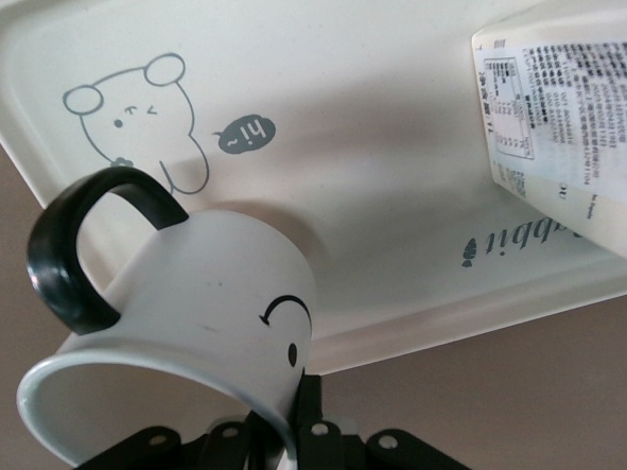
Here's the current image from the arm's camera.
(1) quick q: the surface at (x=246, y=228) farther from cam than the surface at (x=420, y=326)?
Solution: No.
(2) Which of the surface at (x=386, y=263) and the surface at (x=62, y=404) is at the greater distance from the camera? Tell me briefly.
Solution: The more distant is the surface at (x=386, y=263).
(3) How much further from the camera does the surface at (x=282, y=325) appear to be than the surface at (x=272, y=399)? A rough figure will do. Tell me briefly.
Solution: The surface at (x=282, y=325) is 2cm farther back.
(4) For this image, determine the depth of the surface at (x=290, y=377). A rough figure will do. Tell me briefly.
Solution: Depth: 14cm.
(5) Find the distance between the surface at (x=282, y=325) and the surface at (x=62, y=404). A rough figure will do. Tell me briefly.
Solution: Looks like 8cm.
